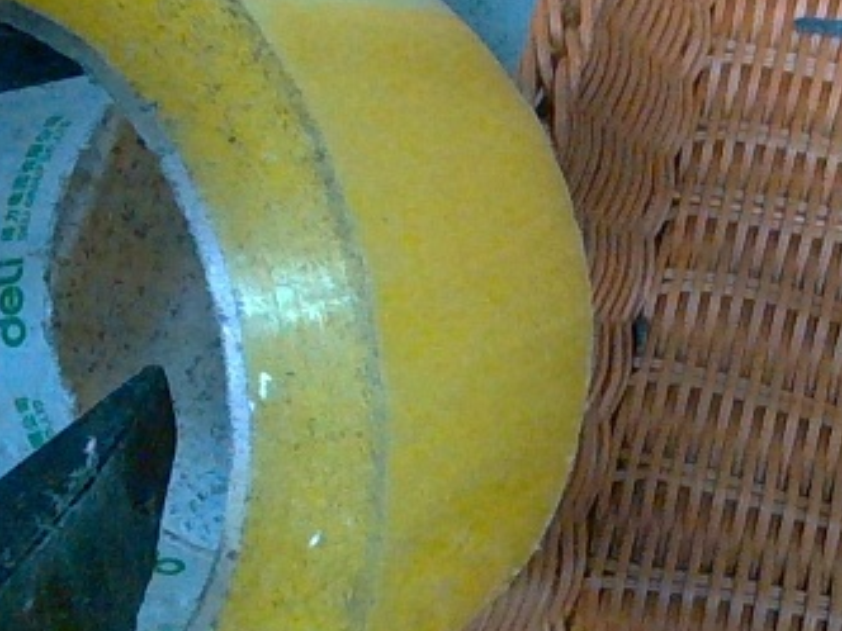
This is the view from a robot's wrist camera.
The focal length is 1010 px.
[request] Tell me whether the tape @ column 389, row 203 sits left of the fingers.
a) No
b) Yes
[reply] b)
